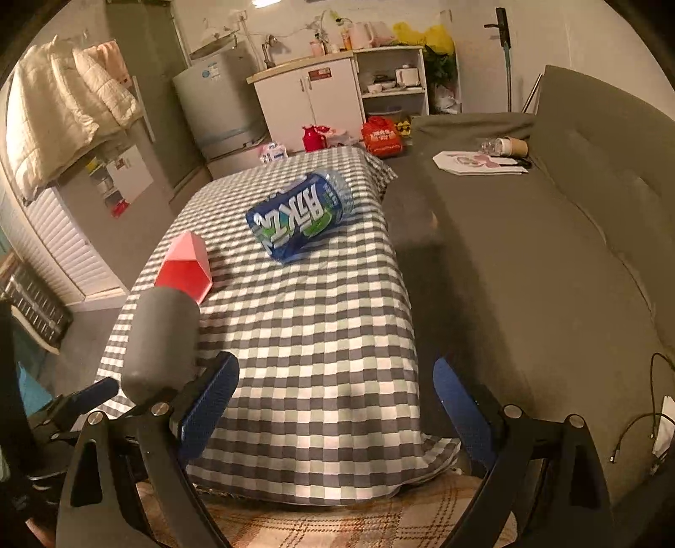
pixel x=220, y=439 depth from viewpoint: 16 cm.
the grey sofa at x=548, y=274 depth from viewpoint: 43 cm.
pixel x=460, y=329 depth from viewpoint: 71 cm.
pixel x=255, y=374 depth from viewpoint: 20 cm.
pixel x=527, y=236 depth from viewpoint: 51 cm.
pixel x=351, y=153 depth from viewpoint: 48 cm.
